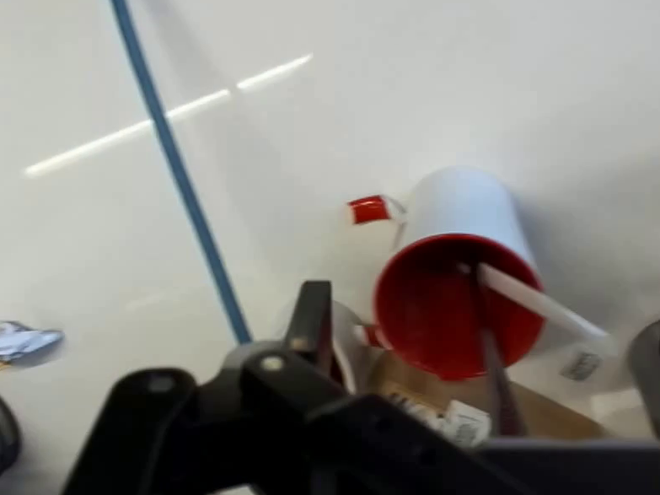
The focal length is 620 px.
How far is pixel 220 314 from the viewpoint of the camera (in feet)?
1.628

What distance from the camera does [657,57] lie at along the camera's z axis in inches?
13.40

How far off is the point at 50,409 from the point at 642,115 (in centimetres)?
54.9

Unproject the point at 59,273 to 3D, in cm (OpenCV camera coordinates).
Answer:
(-21.2, 2.1, 50.8)

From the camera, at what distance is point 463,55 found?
0.362 metres

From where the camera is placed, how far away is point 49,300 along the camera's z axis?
52.4 cm

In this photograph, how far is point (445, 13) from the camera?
353 millimetres

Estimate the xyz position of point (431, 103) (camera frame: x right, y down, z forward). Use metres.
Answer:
(0.064, -0.090, 0.380)

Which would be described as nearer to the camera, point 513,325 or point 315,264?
point 513,325

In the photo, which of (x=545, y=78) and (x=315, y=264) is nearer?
(x=545, y=78)

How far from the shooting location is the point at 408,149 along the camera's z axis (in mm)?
398

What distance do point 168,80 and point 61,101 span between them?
3.14 inches

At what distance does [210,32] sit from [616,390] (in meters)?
0.390

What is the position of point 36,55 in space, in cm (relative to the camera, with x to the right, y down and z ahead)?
(-19.0, -12.6, 41.9)

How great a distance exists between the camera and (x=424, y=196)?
375mm

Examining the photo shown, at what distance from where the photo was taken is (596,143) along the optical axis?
372 mm

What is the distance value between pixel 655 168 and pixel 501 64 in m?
0.117

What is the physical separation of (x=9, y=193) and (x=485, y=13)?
36.3 cm

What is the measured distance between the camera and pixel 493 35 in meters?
0.353

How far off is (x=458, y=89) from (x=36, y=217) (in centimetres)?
32.7

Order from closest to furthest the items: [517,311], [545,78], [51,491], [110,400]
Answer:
1. [110,400]
2. [517,311]
3. [545,78]
4. [51,491]

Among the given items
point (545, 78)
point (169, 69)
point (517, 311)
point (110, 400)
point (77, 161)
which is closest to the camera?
point (110, 400)

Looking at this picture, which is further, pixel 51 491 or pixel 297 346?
pixel 51 491
